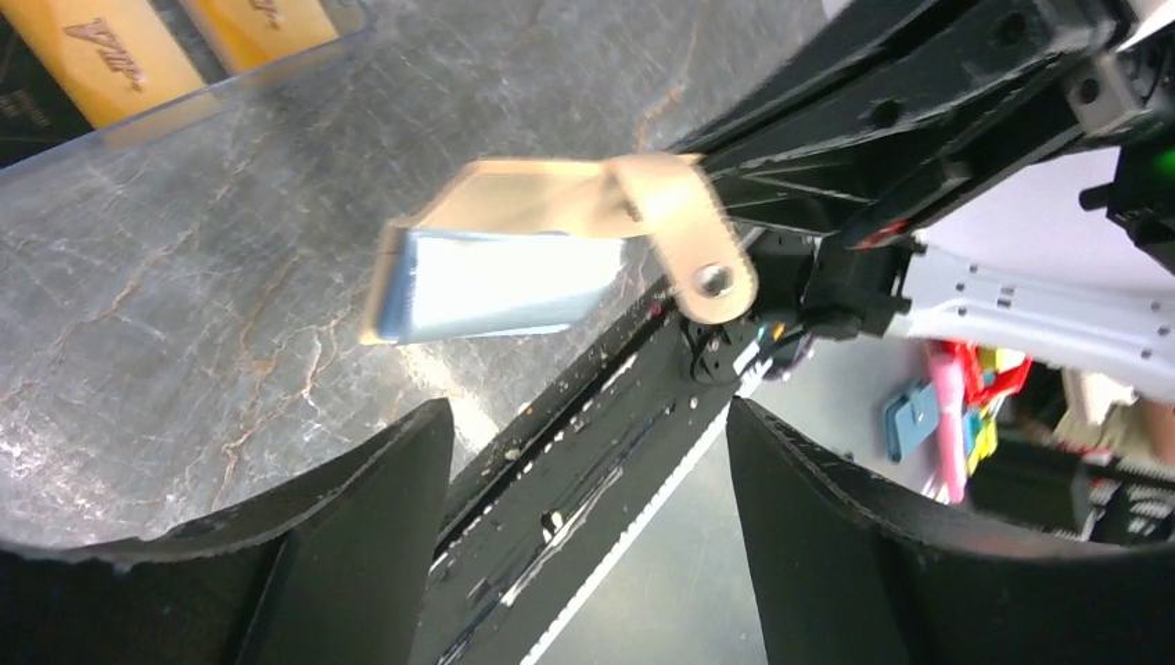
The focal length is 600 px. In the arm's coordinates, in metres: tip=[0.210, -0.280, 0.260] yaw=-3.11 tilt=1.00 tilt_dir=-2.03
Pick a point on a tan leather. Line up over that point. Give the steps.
Tan leather: pixel (633, 194)
Where the gripper would land: (335, 352)
Error right in the picture ~ 0.023 m
Error up in the picture ~ 0.057 m
Picture right, in the arm's axes = (cos(yaw), sin(yaw)) = (cos(-3.11), sin(-3.11)) = (-1.000, -0.032)
Picture up, in the arm's axes = (-sin(yaw), cos(yaw)) = (0.032, -1.000)
Move = error right * picture right + error up * picture up = 0.023 * (-1.000, -0.032) + 0.057 * (0.032, -1.000) = (-0.021, -0.058) m
New position = tip + move = (0.210, -0.280) + (-0.021, -0.058) = (0.189, -0.338) m
Length of the move = sqrt((-0.021)**2 + (-0.058)**2) = 0.062 m
Already lined up (within 0.02 m)? 0.062 >= 0.02, so no
